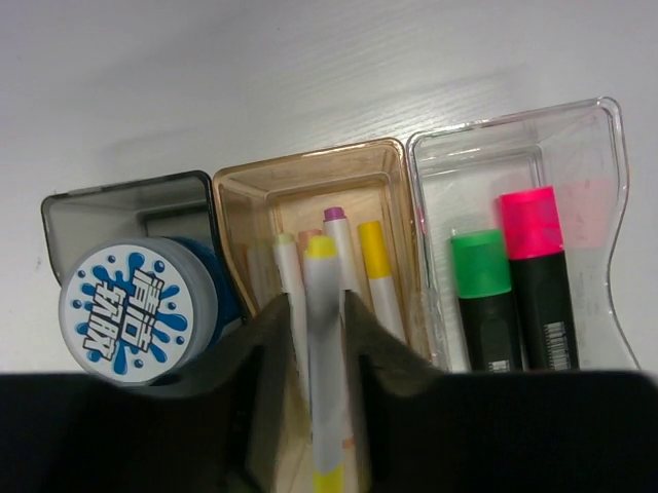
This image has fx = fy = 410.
(1) From the camera, how far is the point at column 608, row 354?
Options: 21.2 centimetres | 15.1 centimetres
Solution: 21.2 centimetres
(2) Which is nearer in depth, the point at column 6, row 209 or the point at column 348, row 235?
Options: the point at column 348, row 235 | the point at column 6, row 209
Solution: the point at column 348, row 235
(3) Find the depth of the point at column 467, row 259.
Options: 20.4 centimetres | 39.4 centimetres | 75.9 centimetres | 146.3 centimetres
Solution: 20.4 centimetres
(4) Please estimate how far the point at column 608, row 354 lies from the point at column 6, row 209.
Options: 169.5 centimetres | 100.9 centimetres | 35.7 centimetres | 60.0 centimetres
Solution: 35.7 centimetres
(5) i need the depth for the point at column 622, row 26
Options: 38.2 centimetres | 21.1 centimetres
Solution: 21.1 centimetres
